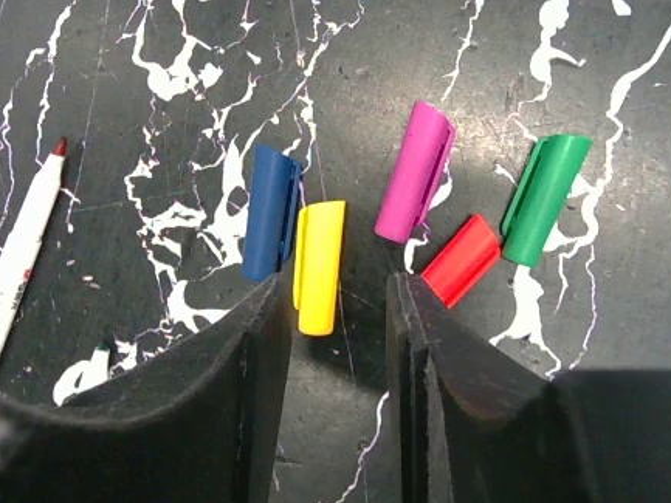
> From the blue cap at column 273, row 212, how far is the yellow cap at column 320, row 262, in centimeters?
about 2 cm
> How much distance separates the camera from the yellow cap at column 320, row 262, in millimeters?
about 187 mm
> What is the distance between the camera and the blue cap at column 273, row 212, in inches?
about 7 in
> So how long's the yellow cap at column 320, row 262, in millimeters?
about 41 mm
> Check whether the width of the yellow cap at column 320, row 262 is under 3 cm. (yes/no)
yes
